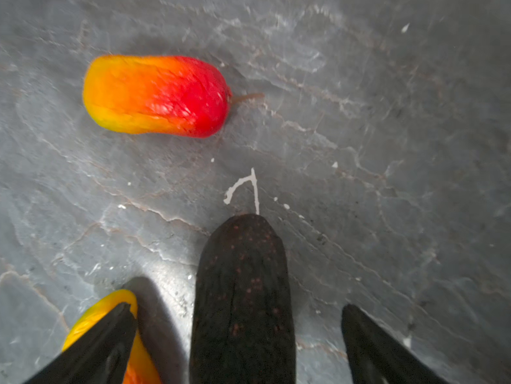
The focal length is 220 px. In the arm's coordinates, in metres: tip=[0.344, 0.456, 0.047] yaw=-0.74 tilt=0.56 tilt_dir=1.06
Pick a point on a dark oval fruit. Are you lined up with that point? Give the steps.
Dark oval fruit: at (243, 290)
Going straight down, the gripper lands at: (239, 311)
Gap right in the picture ≈ 0.003 m
Gap up in the picture ≈ 0.011 m
Picture right, in the arm's axes = (cos(yaw), sin(yaw)) = (cos(-0.74), sin(-0.74)) = (0.738, -0.674)
Picture up, in the arm's axes = (-sin(yaw), cos(yaw)) = (0.674, 0.738)
Move = gap right · picture right + gap up · picture up = 0.003 · (0.738, -0.674) + 0.011 · (0.674, 0.738) = (0.010, 0.006) m
New position = tip + move = (0.344, 0.456) + (0.010, 0.006) = (0.354, 0.462) m
Length of the move = √(0.010² + 0.006²) = 0.012 m
Lined up (within 0.02 m)? 0.012 < 0.02, so yes
